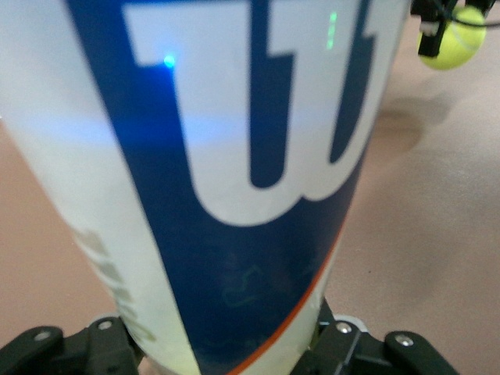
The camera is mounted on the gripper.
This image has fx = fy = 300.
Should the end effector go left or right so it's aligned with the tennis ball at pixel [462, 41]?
Right
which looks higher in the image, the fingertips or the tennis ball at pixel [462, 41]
The tennis ball at pixel [462, 41]
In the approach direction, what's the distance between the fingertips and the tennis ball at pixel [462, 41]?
6.8 inches
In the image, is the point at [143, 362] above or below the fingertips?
Below
